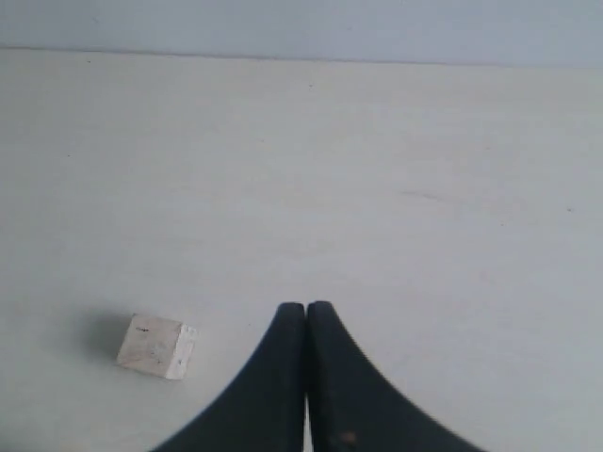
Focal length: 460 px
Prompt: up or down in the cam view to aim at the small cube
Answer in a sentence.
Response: For the fingers to point right at the small cube, the wrist-cam view says move down.

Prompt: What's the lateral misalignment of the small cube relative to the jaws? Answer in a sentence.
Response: The TCP must translate sideways to align with the small cube, by 102 mm to the left.

